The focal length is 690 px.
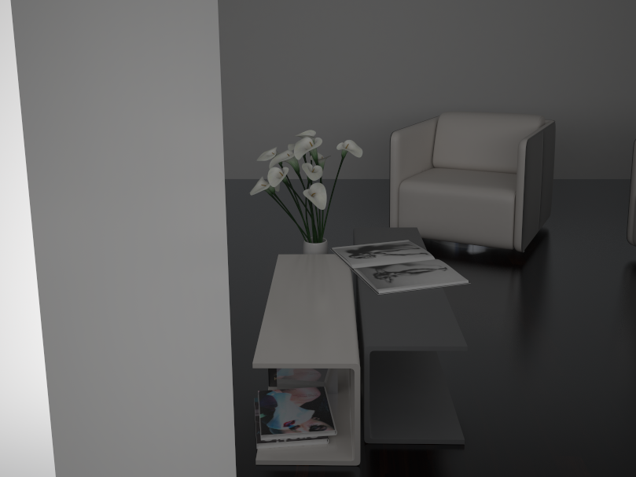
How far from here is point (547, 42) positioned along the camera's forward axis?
544cm

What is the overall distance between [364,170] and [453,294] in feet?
8.75

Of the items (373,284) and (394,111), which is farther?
(394,111)

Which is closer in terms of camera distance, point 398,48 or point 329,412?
point 329,412

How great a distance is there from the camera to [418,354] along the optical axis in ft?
8.78

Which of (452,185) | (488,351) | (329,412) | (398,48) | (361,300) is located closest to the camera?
(329,412)

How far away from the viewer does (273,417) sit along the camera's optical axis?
2196 mm

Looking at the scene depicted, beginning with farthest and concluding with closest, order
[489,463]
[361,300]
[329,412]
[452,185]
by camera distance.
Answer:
[452,185], [361,300], [329,412], [489,463]

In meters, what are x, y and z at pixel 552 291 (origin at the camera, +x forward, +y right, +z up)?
(3.32, 1.10, -0.25)

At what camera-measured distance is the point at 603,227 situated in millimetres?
4358

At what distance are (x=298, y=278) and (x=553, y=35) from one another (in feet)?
12.6

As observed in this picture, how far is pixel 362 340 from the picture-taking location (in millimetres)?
2176

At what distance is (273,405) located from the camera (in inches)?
89.1

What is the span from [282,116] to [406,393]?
3.72 metres

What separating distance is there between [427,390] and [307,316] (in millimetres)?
504

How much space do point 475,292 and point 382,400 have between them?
44.7 inches

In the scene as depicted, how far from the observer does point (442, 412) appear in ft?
7.48

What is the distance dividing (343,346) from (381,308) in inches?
12.5

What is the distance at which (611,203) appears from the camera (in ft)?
16.2

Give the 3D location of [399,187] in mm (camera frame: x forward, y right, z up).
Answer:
(3946, 466, 292)

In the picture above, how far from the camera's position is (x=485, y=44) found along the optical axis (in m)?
5.47

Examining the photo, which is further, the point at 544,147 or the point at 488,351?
the point at 544,147

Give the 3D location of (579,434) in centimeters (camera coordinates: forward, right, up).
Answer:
(219, 79, -59)
